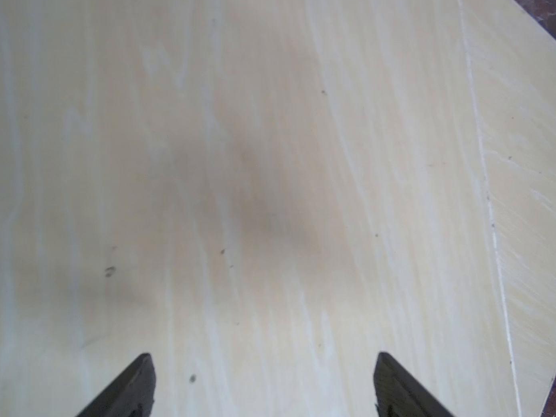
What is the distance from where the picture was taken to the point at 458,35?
0.586 ft

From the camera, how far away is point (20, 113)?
0.107 m

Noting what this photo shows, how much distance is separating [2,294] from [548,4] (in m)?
0.490

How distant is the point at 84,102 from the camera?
0.113 meters

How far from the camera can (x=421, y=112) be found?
16.6cm

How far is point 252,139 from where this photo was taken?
5.21 inches

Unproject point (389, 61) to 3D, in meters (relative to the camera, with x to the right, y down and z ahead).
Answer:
(0.064, -0.079, 0.161)

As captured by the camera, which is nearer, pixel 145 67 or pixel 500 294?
pixel 145 67

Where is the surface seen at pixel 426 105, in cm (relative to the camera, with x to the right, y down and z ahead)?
(8.8, -5.7, 16.7)

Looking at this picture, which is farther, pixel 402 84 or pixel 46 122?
pixel 402 84

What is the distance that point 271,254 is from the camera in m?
0.131

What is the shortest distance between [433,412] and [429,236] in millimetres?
110

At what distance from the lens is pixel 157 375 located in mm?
114

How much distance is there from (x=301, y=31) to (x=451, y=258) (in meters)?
0.147

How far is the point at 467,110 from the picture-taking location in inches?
6.95

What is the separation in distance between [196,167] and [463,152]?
0.160 meters

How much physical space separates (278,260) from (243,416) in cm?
7.0

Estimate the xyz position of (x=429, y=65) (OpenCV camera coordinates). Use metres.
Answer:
(0.091, -0.081, 0.171)

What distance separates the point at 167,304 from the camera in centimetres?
11.6

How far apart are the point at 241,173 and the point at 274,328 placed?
0.072 meters

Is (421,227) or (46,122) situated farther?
(421,227)
